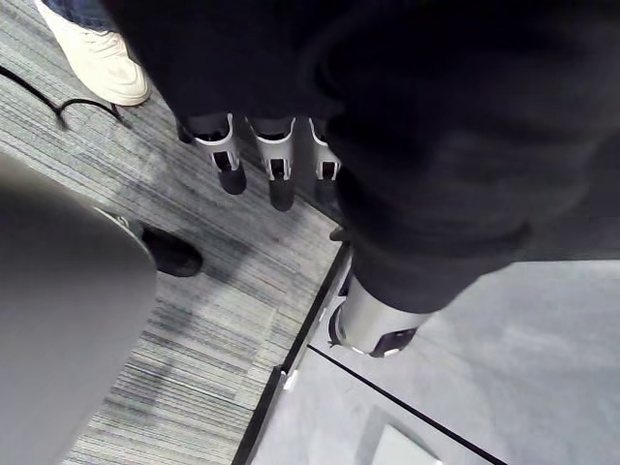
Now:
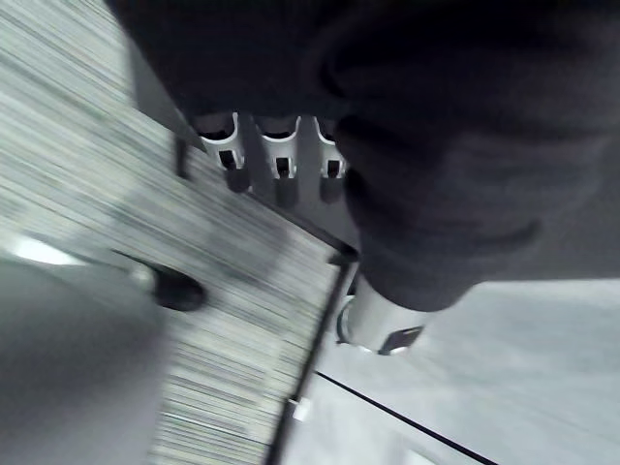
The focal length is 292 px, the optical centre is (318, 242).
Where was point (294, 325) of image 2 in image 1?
[290, 298]
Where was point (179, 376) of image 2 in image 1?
[175, 339]
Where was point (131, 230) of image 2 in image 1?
[131, 192]
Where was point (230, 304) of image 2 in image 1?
[227, 274]
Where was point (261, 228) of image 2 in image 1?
[262, 200]
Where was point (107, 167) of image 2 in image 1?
[109, 127]
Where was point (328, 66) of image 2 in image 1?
on the gripper
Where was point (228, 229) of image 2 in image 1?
[229, 199]
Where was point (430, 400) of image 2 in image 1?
[413, 379]
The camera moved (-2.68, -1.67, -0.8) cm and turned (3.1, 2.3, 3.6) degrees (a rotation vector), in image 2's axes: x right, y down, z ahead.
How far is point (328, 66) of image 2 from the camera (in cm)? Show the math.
Same point in image 1: it moves with the camera, so can't triangulate
Depth ≈ 6.5 cm
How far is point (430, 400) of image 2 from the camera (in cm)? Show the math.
Same point in image 1: (413, 379)
Lens distortion: small
Corrected for the turn = (413, 379) rotated by (-3.1, -2.3, -3.6) degrees = (412, 391)
Parallax in x = 412 - 430 = -18 px
Pixels from centre = 412 - 318 = 94 px
Depth = (focal length * move right - pixels from centre * move ahead) / parallax = (292 * (-2.68) - 94 * (-0.8)) / (-18) = (-782.56 - (-75.2)) / (-18) = -707.36 / (-18) = 39.3 cm
